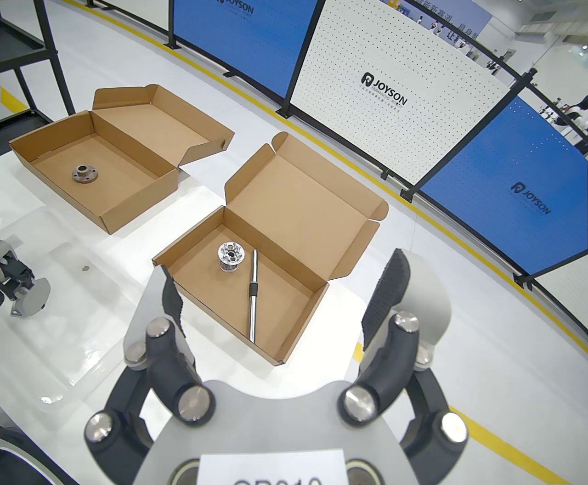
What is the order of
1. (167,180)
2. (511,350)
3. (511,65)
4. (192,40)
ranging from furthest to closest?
(192,40)
(511,350)
(511,65)
(167,180)

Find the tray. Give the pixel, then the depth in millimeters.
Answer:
(69,284), 401 millimeters

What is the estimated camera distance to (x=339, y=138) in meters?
1.716

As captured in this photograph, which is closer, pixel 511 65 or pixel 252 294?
pixel 252 294

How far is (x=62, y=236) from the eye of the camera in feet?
1.427

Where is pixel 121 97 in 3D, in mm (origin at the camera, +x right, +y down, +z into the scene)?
(-473, -412, 578)

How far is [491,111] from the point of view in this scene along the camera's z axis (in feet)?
3.917

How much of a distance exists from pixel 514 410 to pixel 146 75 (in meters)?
3.087

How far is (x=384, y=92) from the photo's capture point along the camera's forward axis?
1404 millimetres

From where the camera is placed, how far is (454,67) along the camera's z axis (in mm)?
1161

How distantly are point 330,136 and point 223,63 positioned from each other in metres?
1.036

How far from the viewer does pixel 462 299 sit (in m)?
1.403

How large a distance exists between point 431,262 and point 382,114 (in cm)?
106.5

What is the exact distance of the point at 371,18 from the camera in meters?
1.190

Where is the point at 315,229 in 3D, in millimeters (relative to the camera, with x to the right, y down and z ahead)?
(59, -31, 530)

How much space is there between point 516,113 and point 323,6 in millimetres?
1301

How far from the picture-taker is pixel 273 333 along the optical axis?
1.560 feet

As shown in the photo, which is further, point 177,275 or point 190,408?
point 177,275
